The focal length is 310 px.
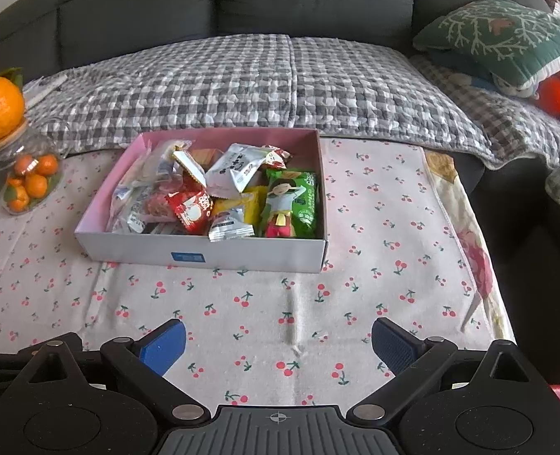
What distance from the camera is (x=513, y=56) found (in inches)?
15.97

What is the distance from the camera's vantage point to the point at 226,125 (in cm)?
41.5

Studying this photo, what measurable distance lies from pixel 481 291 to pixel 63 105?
0.757 m

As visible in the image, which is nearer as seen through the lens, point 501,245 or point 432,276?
point 432,276

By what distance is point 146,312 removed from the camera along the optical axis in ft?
0.828

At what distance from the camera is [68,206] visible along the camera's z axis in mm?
367

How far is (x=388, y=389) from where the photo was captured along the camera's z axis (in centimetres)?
6.1

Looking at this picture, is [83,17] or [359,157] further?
[83,17]

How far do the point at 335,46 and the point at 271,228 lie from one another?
0.630 m

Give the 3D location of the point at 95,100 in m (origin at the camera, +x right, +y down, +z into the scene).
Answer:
(-0.325, -0.231, 0.444)

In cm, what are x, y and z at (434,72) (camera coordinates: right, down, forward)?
(39.1, -40.2, 64.5)

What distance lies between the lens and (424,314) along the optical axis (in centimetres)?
24.8

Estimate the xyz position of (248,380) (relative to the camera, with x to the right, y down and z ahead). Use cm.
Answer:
(-2.4, 11.5, 21.3)

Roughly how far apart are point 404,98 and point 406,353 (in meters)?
0.454

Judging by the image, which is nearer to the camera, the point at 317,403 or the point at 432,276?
the point at 317,403

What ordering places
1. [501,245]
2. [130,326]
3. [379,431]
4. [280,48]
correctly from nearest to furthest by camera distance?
[379,431] < [130,326] < [501,245] < [280,48]

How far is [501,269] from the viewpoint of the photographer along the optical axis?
0.527 meters

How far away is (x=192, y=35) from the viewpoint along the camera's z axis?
2.440ft

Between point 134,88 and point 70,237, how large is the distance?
0.277m

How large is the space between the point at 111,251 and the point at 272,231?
0.541 ft

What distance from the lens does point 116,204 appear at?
30.2cm

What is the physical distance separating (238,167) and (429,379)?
0.298 metres

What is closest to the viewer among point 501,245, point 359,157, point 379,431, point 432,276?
point 379,431
